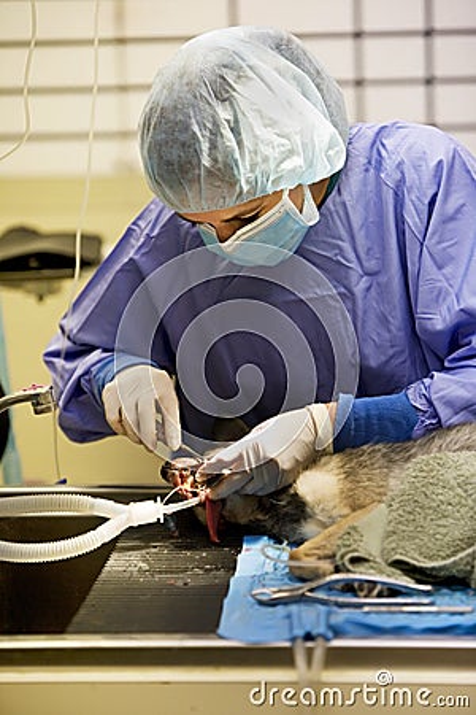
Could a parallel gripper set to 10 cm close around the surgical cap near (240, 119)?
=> Nope
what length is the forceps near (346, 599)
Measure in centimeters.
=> Probably 18.3 cm.
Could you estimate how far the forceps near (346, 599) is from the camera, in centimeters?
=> Around 151.9 cm.
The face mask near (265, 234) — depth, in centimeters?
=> 185.1 cm or so.
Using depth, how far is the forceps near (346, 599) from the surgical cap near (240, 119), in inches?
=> It's about 22.9 in.
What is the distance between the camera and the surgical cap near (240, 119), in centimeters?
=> I'd say 177.2 cm.
